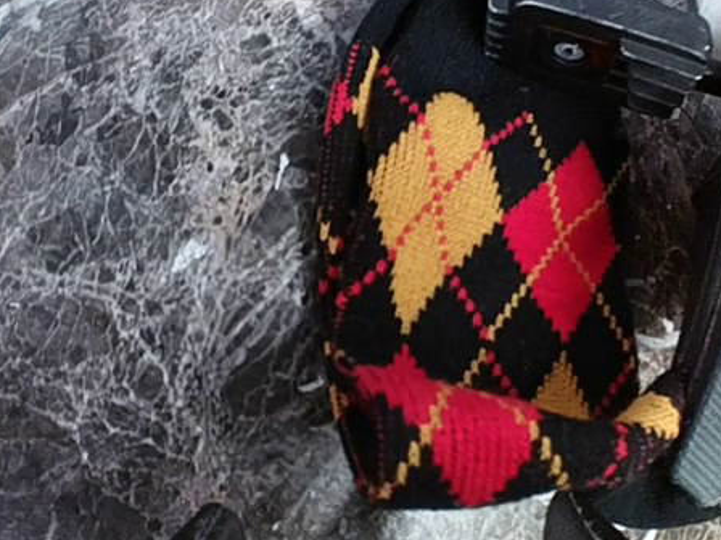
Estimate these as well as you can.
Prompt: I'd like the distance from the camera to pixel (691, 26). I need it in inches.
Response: Somewhere near 4 inches.

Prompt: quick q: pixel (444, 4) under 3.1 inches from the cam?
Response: no

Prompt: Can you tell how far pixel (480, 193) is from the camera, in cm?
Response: 12 centimetres.

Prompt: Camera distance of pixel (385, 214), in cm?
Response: Its depth is about 12 centimetres.

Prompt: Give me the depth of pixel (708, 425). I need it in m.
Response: Around 0.09 metres.

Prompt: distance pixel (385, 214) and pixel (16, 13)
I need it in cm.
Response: Somewhere around 11 centimetres.

